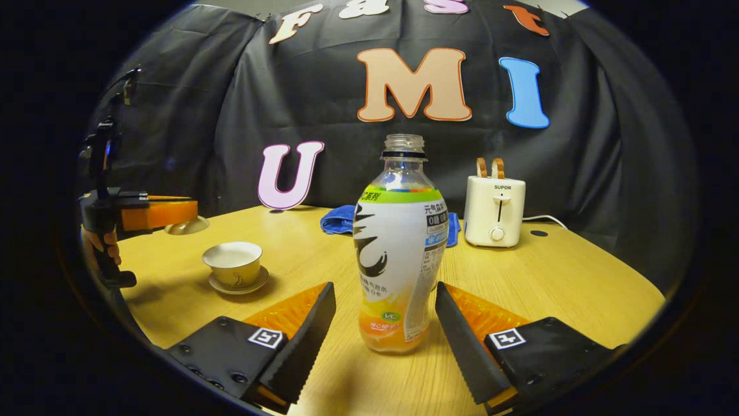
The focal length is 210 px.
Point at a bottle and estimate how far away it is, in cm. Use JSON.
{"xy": [401, 216], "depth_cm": 11.0}
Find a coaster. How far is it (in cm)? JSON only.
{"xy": [262, 278], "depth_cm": 24.1}
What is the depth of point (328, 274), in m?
0.314
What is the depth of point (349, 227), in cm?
52.7
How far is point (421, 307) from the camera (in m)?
0.131
